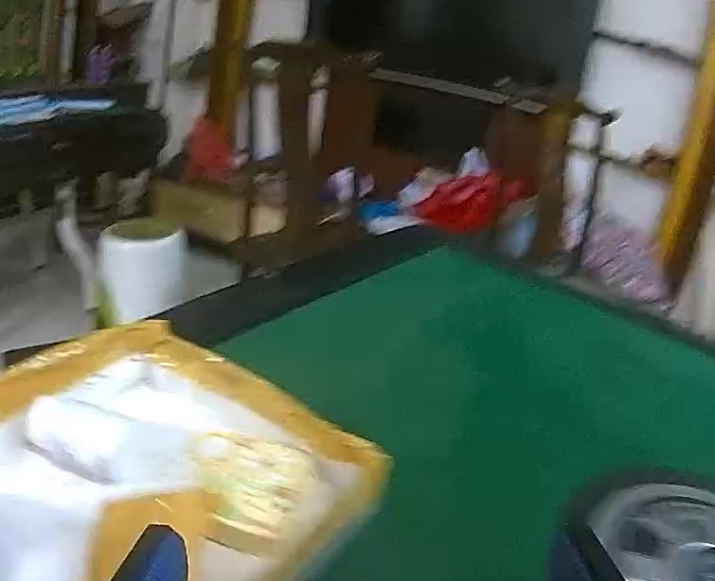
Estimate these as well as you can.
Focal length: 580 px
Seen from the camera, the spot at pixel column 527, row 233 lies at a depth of 1.71 m.
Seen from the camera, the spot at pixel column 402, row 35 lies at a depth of 2.20 m.
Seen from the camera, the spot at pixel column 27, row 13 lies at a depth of 2.39 m.
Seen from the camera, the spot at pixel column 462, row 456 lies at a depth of 0.35 m.
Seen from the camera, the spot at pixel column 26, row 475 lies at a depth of 0.23 m.
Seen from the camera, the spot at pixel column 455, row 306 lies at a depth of 0.57 m.
